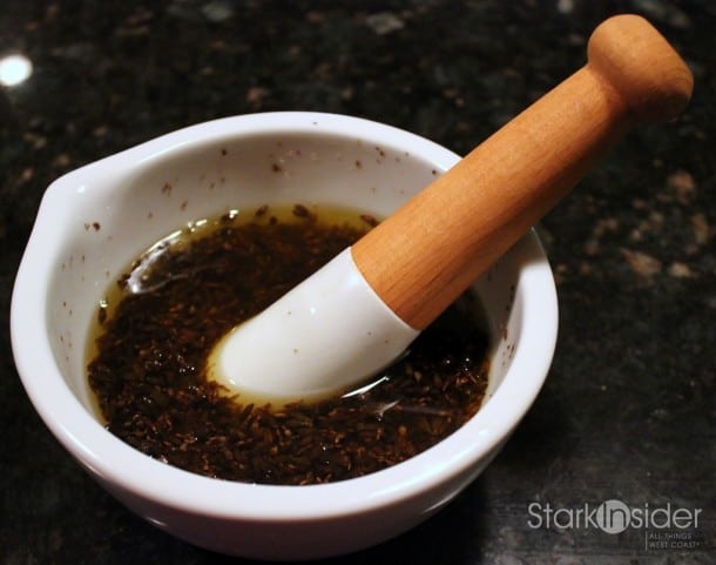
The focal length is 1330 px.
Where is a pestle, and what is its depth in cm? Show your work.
Pixel: (451, 227)
Edge pixels: (243, 396), (669, 47)
Apparent size = √((669 - 243)² + (396 - 47)²) = 551 px
Actual size ≈ 12.5 cm
Distance from the camera = focal length × actual size / apparent size = 1330 × 12.5 / 551 = 30.2 cm
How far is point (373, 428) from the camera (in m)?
0.314
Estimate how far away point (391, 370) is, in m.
0.330
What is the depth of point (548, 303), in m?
0.298
